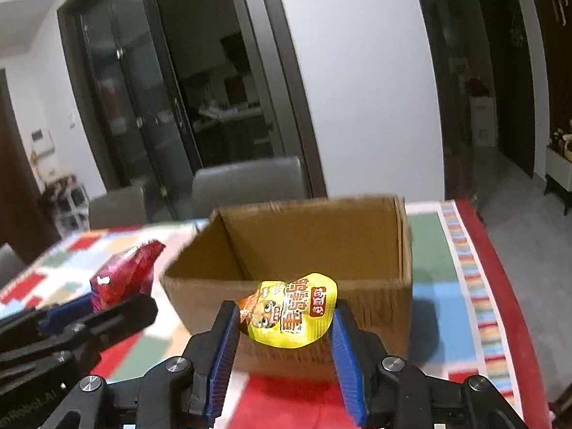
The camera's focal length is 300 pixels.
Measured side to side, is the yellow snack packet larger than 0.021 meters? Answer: Yes.
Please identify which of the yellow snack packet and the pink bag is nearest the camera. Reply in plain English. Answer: Of the yellow snack packet and the pink bag, nearest the camera position is the yellow snack packet.
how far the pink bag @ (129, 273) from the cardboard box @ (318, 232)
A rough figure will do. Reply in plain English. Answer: The direct distance between the pink bag and the cardboard box works out to 0.25 meters.
